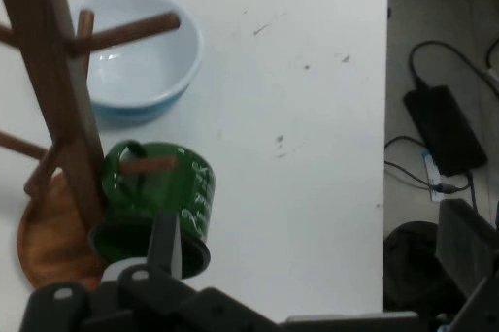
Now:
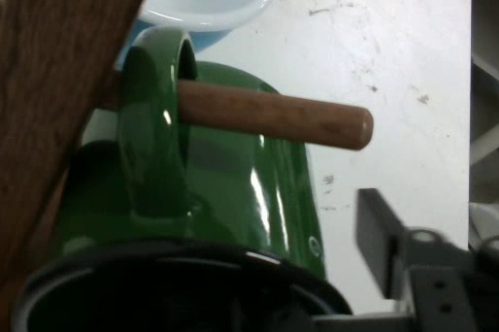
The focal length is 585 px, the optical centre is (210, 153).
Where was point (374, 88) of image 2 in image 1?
[306, 67]
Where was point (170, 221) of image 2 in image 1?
[133, 206]
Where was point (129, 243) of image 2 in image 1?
[121, 217]
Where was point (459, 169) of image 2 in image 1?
[377, 98]
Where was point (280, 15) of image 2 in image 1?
[233, 44]
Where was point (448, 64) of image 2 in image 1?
[366, 23]
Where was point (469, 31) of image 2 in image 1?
out of view
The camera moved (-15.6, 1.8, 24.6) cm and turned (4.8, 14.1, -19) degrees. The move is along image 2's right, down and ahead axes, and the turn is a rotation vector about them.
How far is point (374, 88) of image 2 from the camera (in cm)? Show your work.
Same point in image 1: (306, 67)
Lens distortion: small
With the camera's turn undone = (306, 67) rotated by (-4.8, -14.1, 19) degrees = (178, 128)
Shift in x = 178 - 374 = -196 px
Pixels from centre = 178 - 210 = -32 px
Depth = (focal length · move right - pixels from centre · move ahead) / shift = (585 · (-15.6) - (-32) · 24.6) / (-196) = (-9126 - (-787.2)) / (-196) = -8338.8 / (-196) = 42.5 cm
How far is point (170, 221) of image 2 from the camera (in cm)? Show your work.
Same point in image 1: (133, 206)
Lens distortion: small
With the camera's turn undone = (133, 206) rotated by (-4.8, -14.1, 19) degrees = (-44, 205)
Shift in x = -44 - 170 = -214 px
Pixels from centre = -44 - 210 = -254 px
Depth = (focal length · move right - pixels from centre · move ahead) / shift = (585 · (-15.6) - (-254) · 24.6) / (-214) = (-9126 - (-6248.4)) / (-214) = -2877.6 / (-214) = 13.4 cm
